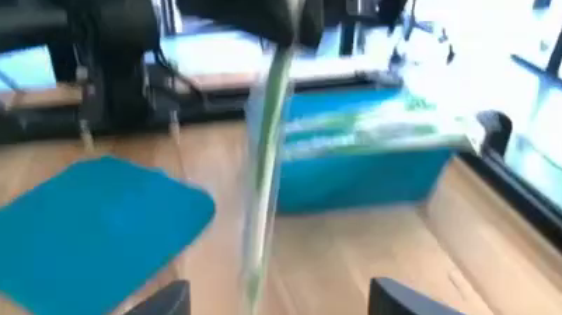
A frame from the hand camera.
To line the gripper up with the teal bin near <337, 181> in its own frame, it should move 7.2cm to the right and 5.9cm down.
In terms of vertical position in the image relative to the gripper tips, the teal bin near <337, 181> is further up.
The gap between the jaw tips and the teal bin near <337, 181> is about 31.7cm.
